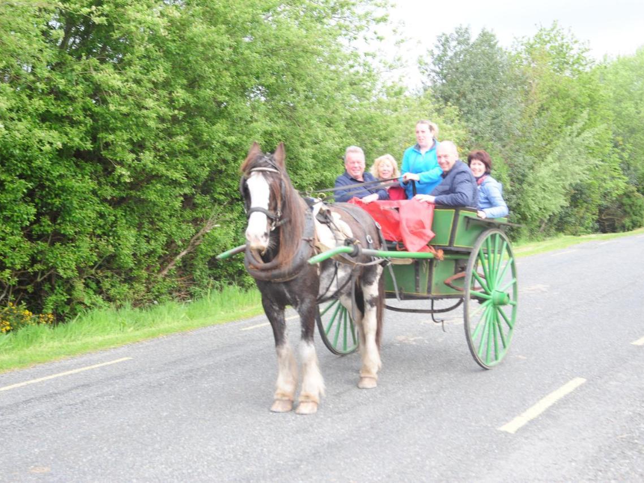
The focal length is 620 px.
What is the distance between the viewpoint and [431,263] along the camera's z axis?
6.17m

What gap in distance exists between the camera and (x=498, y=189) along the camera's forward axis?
7.05m

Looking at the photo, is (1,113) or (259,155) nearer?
(259,155)

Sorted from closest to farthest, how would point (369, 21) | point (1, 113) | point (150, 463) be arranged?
1. point (150, 463)
2. point (1, 113)
3. point (369, 21)

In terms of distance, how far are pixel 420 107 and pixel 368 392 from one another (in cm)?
1412

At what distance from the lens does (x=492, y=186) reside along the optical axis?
6.98 meters

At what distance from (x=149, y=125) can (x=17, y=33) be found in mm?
2098

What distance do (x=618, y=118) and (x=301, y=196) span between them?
4092 cm

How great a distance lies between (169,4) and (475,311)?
6.83 m

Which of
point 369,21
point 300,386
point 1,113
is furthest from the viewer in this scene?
point 369,21

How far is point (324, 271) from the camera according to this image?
5.27 meters

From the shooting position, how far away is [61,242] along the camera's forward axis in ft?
30.6

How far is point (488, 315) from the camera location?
625 centimetres

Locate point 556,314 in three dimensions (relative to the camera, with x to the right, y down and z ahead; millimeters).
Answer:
(3354, 1040, 8775)

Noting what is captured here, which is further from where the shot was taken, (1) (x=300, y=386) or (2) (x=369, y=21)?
(2) (x=369, y=21)

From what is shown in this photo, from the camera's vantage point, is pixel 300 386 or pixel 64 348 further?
pixel 64 348

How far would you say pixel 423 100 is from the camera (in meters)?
18.5

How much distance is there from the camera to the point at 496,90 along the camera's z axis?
2448cm

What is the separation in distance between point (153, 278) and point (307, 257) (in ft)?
21.6

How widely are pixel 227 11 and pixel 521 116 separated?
18.7 metres

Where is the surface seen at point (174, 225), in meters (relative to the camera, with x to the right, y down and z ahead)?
(-2.52, -0.28, 10.68)

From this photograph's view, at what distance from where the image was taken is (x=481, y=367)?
245 inches

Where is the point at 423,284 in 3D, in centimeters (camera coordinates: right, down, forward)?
(103, 43, 625)
